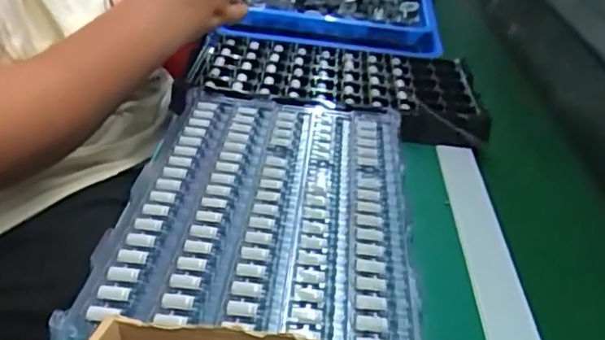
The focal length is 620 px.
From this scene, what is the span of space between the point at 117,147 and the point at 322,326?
0.432 metres

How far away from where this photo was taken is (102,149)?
0.740 m

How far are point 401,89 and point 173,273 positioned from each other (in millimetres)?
429

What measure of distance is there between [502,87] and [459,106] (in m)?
0.837

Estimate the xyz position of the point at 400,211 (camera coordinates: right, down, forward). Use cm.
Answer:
(8.5, 3.6, 54.0)

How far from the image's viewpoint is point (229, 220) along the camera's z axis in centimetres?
50.4

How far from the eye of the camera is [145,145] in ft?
2.488

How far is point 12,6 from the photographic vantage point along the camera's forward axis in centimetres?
59.6

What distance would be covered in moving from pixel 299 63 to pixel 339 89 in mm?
85

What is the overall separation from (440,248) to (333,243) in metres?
0.117

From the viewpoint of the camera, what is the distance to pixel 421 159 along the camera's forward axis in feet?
2.188

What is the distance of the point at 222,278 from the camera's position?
0.438 metres

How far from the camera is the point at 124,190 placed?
0.711m

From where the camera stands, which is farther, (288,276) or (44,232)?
(44,232)

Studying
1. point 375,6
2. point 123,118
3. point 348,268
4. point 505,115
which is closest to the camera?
point 348,268

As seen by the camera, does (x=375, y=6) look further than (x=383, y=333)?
Yes

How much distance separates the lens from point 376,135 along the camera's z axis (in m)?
0.645

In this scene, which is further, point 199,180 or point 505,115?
point 505,115

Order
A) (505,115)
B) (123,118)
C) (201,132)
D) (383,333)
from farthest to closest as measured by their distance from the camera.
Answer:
1. (505,115)
2. (123,118)
3. (201,132)
4. (383,333)

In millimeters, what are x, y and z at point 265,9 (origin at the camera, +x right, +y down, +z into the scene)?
(-52, -225, 875)

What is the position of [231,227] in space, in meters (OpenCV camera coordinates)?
(-0.056, 0.045, 0.495)

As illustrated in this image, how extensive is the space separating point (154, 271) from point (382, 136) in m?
0.296

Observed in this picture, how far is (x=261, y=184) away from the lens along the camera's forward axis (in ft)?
1.788
